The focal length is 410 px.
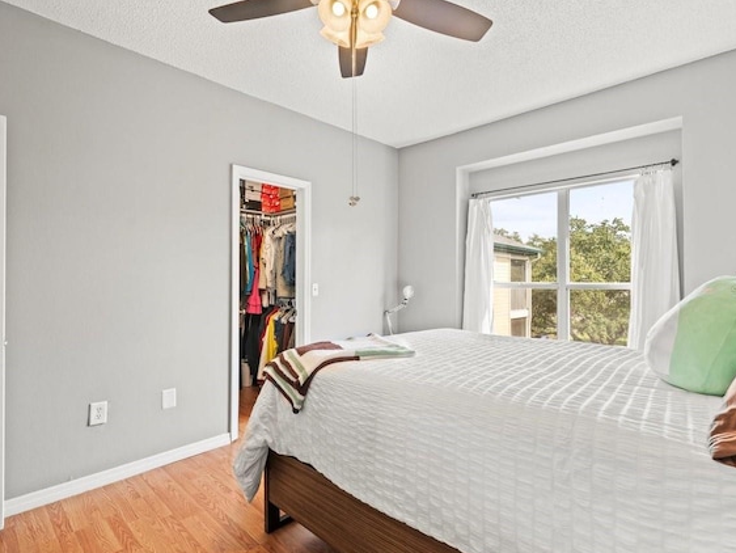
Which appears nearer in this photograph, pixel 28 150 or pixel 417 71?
pixel 28 150

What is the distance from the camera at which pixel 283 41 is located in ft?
8.25

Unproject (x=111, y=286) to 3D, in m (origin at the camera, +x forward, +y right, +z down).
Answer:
(2.50, -1.53, 0.06)

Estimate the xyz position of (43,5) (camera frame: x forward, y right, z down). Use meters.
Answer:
(2.21, -1.67, -1.39)

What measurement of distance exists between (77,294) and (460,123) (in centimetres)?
323

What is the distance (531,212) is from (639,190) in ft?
3.02

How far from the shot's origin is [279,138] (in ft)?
11.3

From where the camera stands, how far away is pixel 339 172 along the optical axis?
155 inches

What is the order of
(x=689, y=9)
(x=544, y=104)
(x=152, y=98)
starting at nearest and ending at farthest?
(x=689, y=9), (x=152, y=98), (x=544, y=104)

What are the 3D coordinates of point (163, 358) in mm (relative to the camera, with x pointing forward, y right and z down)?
(2713, -1343, 540)

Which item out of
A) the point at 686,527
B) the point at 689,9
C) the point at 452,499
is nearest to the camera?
the point at 686,527

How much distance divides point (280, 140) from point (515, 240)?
2.31 m

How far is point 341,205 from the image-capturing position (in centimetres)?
395

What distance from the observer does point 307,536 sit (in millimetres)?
1861

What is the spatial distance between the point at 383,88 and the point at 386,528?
9.33 feet

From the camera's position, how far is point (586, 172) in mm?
3431

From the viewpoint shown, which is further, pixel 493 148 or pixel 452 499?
pixel 493 148

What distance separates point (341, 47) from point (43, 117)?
167cm

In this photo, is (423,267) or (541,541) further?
(423,267)

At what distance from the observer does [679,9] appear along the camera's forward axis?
7.22 ft

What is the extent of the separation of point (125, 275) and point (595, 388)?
2.57 metres

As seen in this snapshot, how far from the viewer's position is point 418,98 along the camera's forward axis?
328 cm

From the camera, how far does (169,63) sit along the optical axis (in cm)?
278
